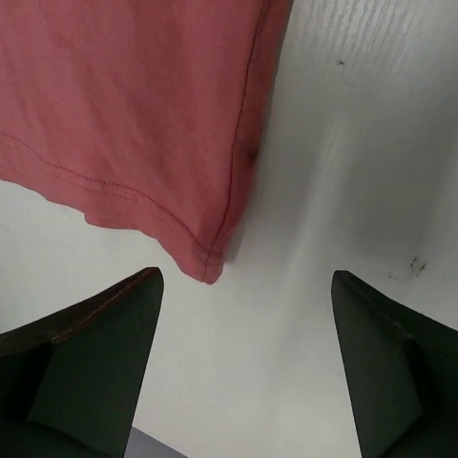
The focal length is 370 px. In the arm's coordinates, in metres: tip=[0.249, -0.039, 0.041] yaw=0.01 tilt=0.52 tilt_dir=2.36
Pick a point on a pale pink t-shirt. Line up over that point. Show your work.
Pale pink t-shirt: at (121, 109)
Spot straight below the gripper: (272, 242)
Error right in the image ≈ -0.067 m
Error up in the image ≈ 0.056 m
Image right, in the arm's axes = (cos(yaw), sin(yaw)) = (cos(0.01), sin(0.01)) = (1.000, 0.010)
Image up, in the arm's axes = (-sin(yaw), cos(yaw)) = (-0.010, 1.000)
Move = error right × image right + error up × image up = -0.067 × (1.000, 0.010) + 0.056 × (-0.010, 1.000) = (-0.068, 0.055) m
New position = tip + move = (0.249, -0.039) + (-0.068, 0.055) = (0.181, 0.016) m
Distance to move = √((-0.068)² + 0.055²) = 0.087 m
Lined up already (within 0.02 m)? 0.087 ≥ 0.02, so no
